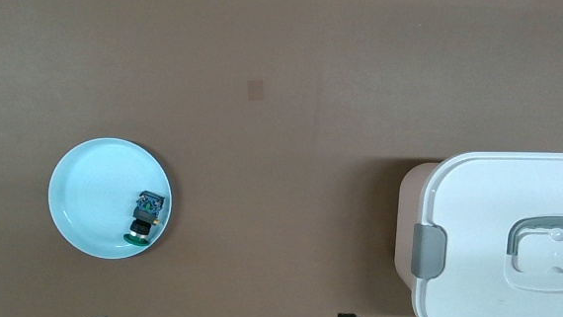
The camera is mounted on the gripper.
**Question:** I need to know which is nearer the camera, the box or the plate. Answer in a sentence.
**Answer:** When the box and the plate are compared by distance to the camera, the closer is the box.

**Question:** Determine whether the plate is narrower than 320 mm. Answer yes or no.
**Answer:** yes

